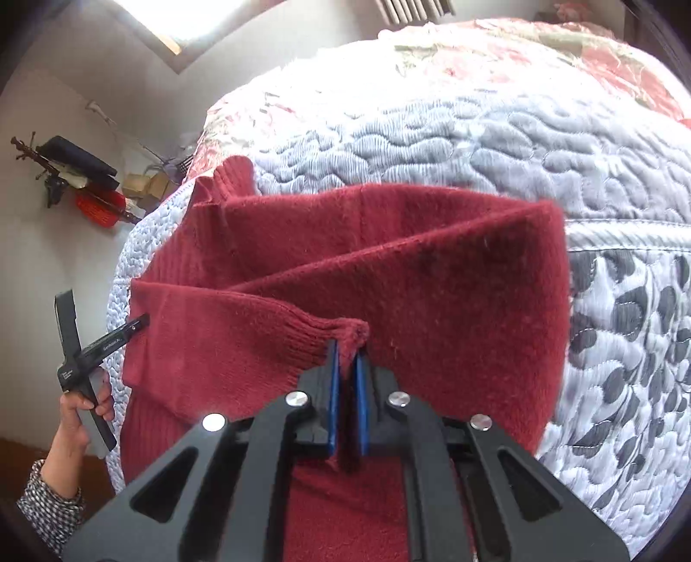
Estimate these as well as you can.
Question: What's the camera's distance to point 255,425? In centimetres, please. Use a full sentence.
Answer: From the viewpoint of this photo, point 255,425 is 6.4 centimeters away.

Question: From the camera, how far is point 515,240? In centimetres, please. Use a full sentence.
Answer: Point 515,240 lies at roughly 8.0 centimeters from the camera.

Question: Estimate the camera's range to point 357,94. In centimetres, please. Use a full sentence.
Answer: The camera sees point 357,94 at a depth of 58.9 centimeters.

Question: Compared to point 472,412, how much farther from the lens is point 156,242? In centimetres, please. Use a full sentence.
Answer: The difference in camera distance, point 156,242 minus point 472,412, is 26.6 centimeters.

Question: Which sits closer to the camera, point 279,459 or point 381,116, in this frame? Use a full sentence.
Answer: Depth-wise, of point 279,459 and point 381,116, the nearer is point 279,459.

